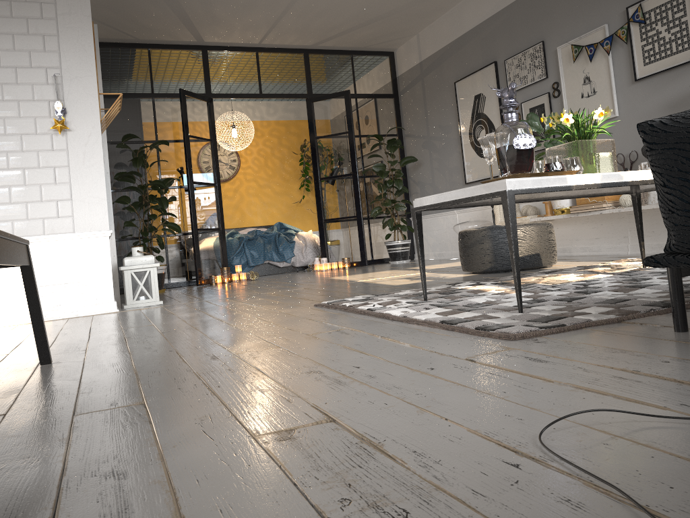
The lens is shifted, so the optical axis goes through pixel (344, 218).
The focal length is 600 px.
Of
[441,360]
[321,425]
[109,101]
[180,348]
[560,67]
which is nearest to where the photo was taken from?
[321,425]

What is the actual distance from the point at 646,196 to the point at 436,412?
13.9 ft

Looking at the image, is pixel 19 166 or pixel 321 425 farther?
pixel 19 166

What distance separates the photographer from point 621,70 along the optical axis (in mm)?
4955

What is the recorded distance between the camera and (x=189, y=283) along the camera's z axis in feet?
23.8

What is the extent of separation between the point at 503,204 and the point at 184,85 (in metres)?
6.05

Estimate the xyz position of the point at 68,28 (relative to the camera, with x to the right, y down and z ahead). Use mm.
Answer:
(-2021, -1383, 4355)

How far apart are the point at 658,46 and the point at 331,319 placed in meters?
3.62

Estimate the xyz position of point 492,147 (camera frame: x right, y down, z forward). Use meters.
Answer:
(0.63, -0.30, 2.54)

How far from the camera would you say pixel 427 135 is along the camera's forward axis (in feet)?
25.9

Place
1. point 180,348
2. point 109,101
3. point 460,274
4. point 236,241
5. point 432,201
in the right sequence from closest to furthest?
point 180,348, point 432,201, point 460,274, point 109,101, point 236,241

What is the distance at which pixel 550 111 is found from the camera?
571 centimetres

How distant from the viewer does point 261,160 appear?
34.3 feet

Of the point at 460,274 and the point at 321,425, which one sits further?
the point at 460,274

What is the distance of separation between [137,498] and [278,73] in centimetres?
745

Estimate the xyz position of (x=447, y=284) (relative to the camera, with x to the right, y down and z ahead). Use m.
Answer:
(0.66, 0.43, 3.88)

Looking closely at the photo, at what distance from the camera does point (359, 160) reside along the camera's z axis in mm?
8256

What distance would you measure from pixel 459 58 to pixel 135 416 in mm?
6482

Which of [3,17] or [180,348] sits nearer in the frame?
[180,348]

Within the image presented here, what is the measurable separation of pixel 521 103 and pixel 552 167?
399 centimetres

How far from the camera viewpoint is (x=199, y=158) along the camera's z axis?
7.15 m

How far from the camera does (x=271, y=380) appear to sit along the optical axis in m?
1.54

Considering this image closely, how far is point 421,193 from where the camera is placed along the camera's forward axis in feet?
26.8
